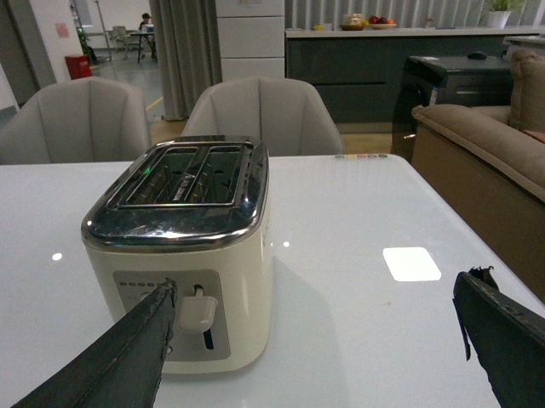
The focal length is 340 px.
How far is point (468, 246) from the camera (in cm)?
54.4
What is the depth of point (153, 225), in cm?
26.2
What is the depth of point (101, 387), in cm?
6.5
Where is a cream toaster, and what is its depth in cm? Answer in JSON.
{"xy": [183, 255], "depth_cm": 24.9}
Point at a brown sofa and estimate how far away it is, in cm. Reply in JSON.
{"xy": [485, 152], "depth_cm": 118.4}
